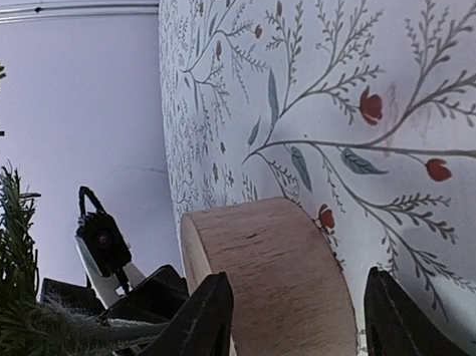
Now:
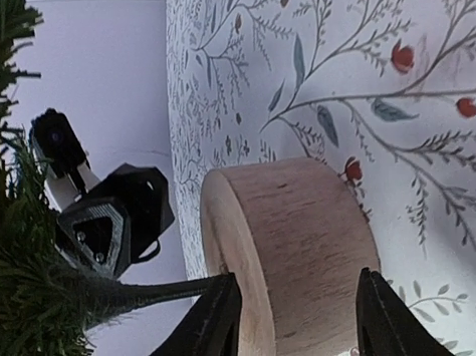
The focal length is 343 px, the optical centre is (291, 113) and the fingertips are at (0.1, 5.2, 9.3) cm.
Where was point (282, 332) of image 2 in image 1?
out of view
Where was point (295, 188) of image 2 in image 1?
[266, 237]
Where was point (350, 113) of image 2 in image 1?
[322, 160]
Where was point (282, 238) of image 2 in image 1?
[249, 292]
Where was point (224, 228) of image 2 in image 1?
[199, 272]
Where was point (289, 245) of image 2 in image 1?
[257, 299]
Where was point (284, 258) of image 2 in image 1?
[251, 313]
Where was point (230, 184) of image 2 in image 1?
[199, 234]
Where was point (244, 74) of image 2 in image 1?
[225, 104]
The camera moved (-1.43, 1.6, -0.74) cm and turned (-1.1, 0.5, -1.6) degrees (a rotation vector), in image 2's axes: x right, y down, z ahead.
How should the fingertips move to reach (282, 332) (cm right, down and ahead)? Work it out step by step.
In image 1: out of view, so can't triangulate
Estimated depth ≈ 10.7 cm
Right of the camera ≈ -0.3 cm
Down from the camera ≈ 7.9 cm
Offset = (right, down, depth) - fingertips = (-0.3, 7.9, 10.7) - (0.1, 5.2, 9.3) = (-0.4, 2.7, 1.4) cm
Would closing now pinch that exact spot? no
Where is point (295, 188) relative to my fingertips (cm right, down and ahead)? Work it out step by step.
In image 1: (266, 237)
Lens distortion: too large to triangulate
Estimated depth ≈ 14.1 cm
Right of the camera = (x - centre x) · depth / focal length = (295 - 291) · 14.1 / 343 = 0.2 cm
Down from the camera = (y - centre y) · depth / focal length = (188 - 113) · 14.1 / 343 = 3.1 cm
Offset = (right, down, depth) - fingertips = (0.2, 3.1, 14.1) - (0.1, 5.2, 9.3) = (0.1, -2.1, 4.8) cm
Would closing now pinch that exact spot? no
